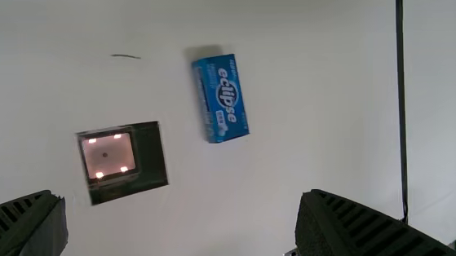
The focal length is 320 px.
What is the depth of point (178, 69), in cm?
28.8
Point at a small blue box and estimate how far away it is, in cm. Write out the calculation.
Position in the image: (216, 76)
Edge pixels: (212, 57), (229, 139)
Size in pixels = sqrt((229 - 212)^2 + (139 - 57)^2) = 84 px
Real size ≈ 7.4 cm
Distance = focal length * real size / size in pixels = 320 * 7.4 / 84 = 28.2 cm
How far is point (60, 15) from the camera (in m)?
0.236
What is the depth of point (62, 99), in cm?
24.3
